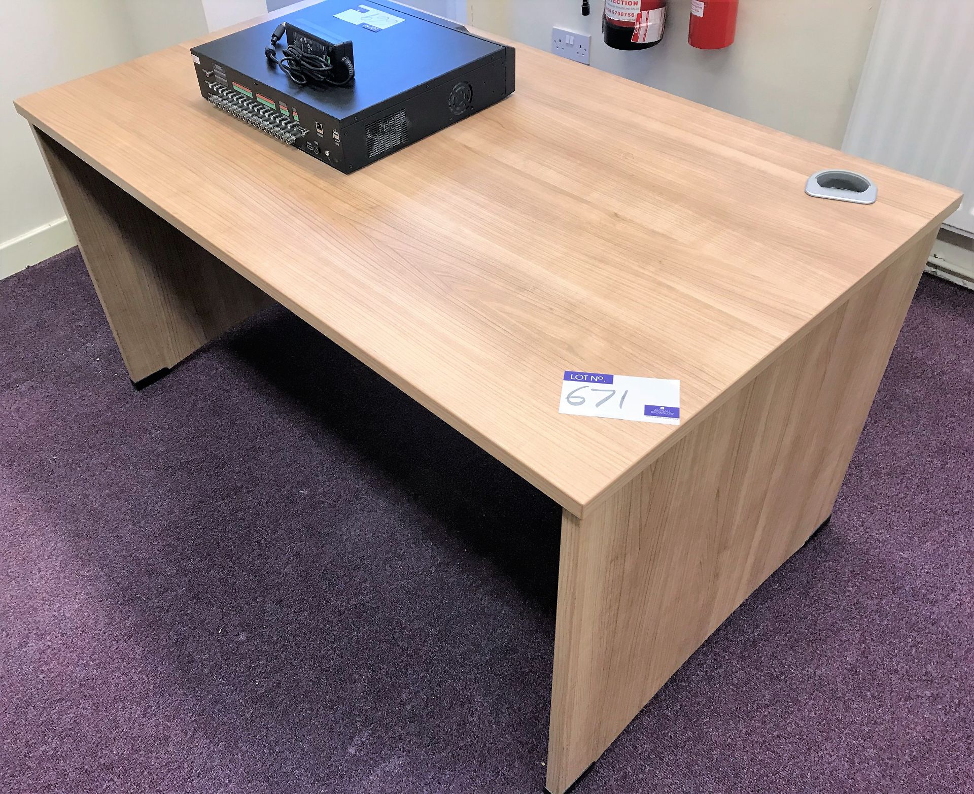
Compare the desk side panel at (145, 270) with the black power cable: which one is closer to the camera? Between the desk side panel at (145, 270) and the black power cable, the lens is nearest to the black power cable.
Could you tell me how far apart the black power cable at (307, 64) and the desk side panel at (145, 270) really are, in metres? The actual distance between the black power cable at (307, 64) and the desk side panel at (145, 270) is close to 0.88m.
